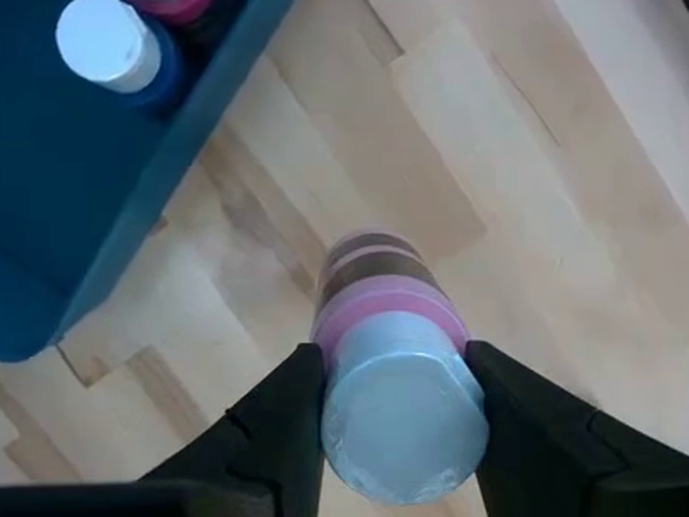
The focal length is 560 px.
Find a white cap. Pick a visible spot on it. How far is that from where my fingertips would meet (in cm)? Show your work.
Where the fingertips would meet: pixel (407, 371), depth ≈ 10.9 cm
White cap: pixel (108, 43), depth ≈ 17.3 cm
Forward = object depth - fingertip depth = 17.3 - 10.9 = 6.4 cm
Right of the fingertips ≈ -8.8 cm
Down from the fingertips ≈ -9.2 cm
Straight-line distance = √(forward² + right² + down²) = √(6.4² + (-8.8)² + (-9.2)²) = 14.2 cm
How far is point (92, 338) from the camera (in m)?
0.29
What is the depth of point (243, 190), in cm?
27.9
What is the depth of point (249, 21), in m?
0.21
